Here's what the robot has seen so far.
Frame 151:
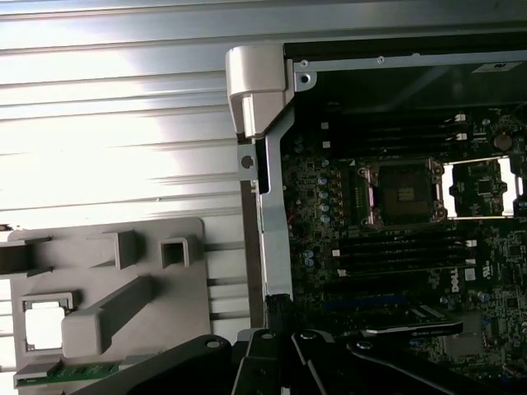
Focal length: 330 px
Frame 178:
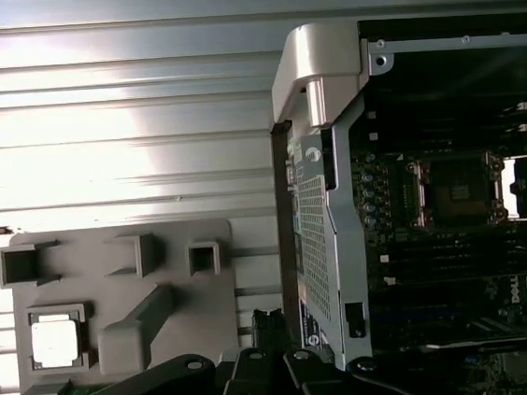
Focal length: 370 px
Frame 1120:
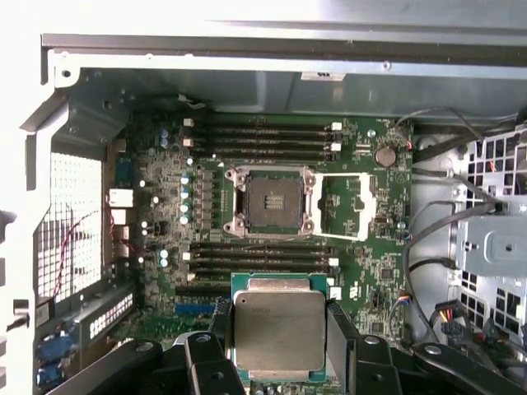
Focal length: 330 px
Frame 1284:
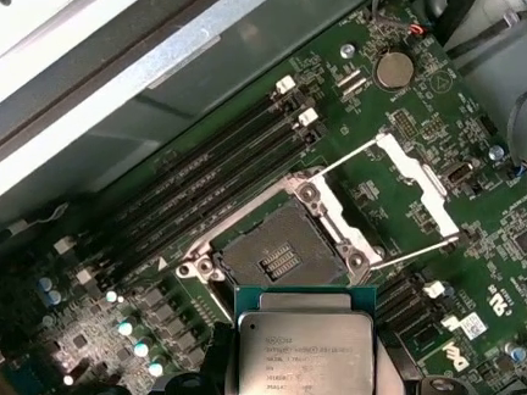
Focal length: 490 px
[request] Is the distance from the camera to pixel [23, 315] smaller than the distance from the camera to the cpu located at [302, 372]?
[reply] No.
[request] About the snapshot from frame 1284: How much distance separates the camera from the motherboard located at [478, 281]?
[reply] Around 27.5 cm.
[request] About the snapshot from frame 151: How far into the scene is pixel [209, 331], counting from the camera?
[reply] Close to 36.7 cm.
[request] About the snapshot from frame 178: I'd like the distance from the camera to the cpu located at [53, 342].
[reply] Roughly 33.7 cm from the viewpoint.
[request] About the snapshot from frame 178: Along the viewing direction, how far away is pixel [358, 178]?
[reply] It's roughly 36.3 cm from the lens.
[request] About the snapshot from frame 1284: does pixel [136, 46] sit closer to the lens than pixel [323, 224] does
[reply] Yes.
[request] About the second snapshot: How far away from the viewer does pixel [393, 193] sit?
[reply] That's 36.1 cm.
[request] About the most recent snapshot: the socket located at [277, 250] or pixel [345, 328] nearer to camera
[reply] It's pixel [345, 328].
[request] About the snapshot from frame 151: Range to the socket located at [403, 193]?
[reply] Approximately 35.8 cm.
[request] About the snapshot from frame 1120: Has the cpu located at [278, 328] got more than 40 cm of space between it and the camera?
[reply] No.
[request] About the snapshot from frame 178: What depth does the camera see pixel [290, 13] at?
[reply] Maybe 38.0 cm.
